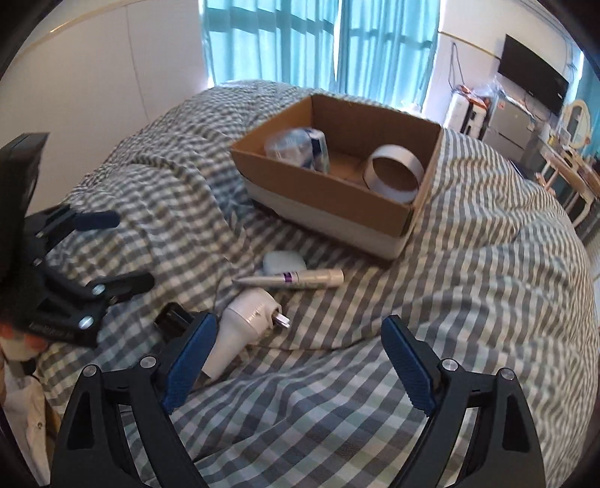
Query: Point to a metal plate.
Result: I don't see the metal plate anywhere in the frame.
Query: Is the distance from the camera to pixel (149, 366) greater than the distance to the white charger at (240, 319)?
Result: No.
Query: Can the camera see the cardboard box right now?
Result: Yes.
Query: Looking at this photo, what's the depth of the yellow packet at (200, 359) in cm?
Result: I can't tell, because I don't see any yellow packet.
